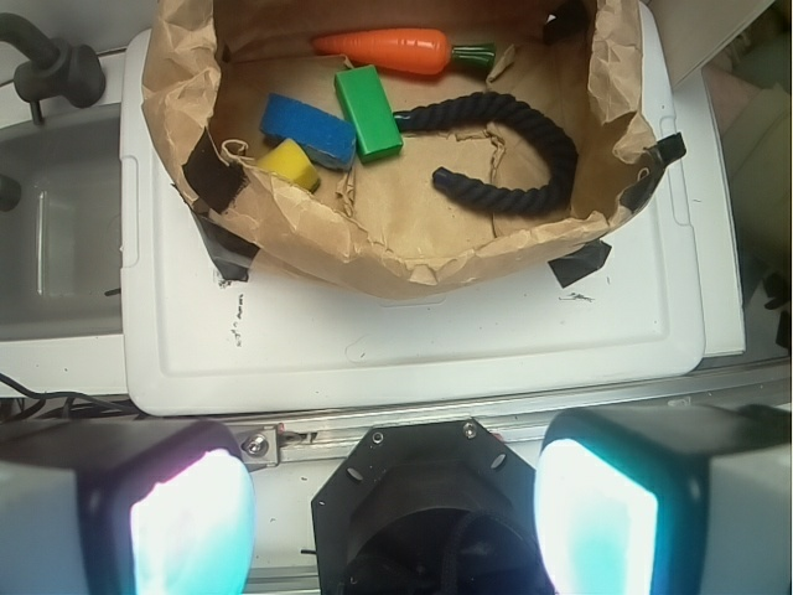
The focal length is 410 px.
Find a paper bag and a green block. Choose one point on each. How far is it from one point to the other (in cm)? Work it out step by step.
Paper bag: pixel (372, 254), depth: about 17.8 cm
Green block: pixel (368, 112), depth: about 28.0 cm
Gap across the image: about 11.1 cm
Depth gap = 28.0 - 17.8 = 10.2 cm
Distance = sqrt(gap across the image^2 + depth gap^2) = sqrt(11.1^2 + 10.2^2) = 15.1 cm
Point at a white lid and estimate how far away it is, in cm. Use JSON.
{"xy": [409, 335], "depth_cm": 28.6}
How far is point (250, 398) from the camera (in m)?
0.28
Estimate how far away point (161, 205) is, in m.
0.30
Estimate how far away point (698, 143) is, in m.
0.29
